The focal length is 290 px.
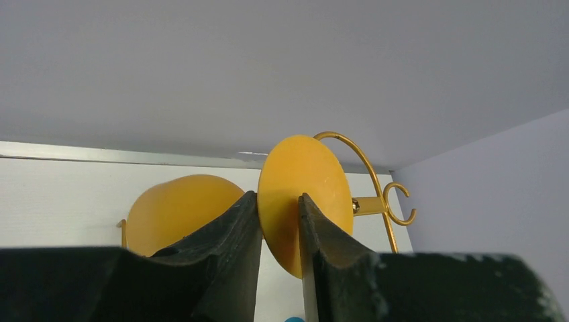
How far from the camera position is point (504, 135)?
0.69m

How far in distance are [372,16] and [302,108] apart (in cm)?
17.3

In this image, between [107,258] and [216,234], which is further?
[216,234]

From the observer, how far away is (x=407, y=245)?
0.80 meters

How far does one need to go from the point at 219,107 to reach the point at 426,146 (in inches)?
21.26

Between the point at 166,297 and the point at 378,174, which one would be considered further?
the point at 378,174

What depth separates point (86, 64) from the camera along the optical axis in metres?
0.27

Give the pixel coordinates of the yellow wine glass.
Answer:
(305, 168)

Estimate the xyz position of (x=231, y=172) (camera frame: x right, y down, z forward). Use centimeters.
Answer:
(-10.5, 1.6, 53.5)

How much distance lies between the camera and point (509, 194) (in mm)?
682

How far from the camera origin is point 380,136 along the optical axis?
59.3 cm

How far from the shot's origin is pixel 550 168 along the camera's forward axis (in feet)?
2.06

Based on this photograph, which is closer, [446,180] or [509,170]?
[509,170]

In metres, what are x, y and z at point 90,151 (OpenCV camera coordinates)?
(-0.280, -0.018, 0.407)

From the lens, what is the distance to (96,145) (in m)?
0.43

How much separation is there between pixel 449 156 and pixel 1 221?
35.33 inches

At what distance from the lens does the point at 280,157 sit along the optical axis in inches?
5.77

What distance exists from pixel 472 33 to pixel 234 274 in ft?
1.21
